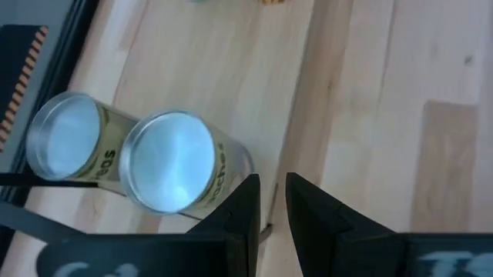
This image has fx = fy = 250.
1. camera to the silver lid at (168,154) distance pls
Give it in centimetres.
16.0 cm
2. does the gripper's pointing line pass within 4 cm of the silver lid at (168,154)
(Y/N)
N
